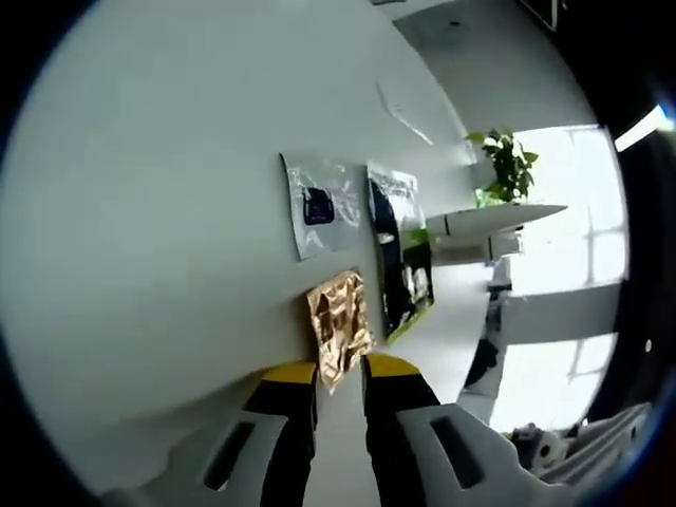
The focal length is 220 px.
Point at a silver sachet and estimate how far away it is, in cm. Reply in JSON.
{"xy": [321, 206], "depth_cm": 13.9}
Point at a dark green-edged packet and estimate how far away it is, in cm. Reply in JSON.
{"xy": [401, 258], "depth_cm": 20.1}
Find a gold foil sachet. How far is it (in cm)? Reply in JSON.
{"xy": [339, 325], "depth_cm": 13.3}
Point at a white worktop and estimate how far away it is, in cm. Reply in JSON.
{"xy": [158, 264], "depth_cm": 6.9}
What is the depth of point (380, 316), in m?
0.18
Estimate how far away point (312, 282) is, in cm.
13.0
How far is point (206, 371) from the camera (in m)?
0.08
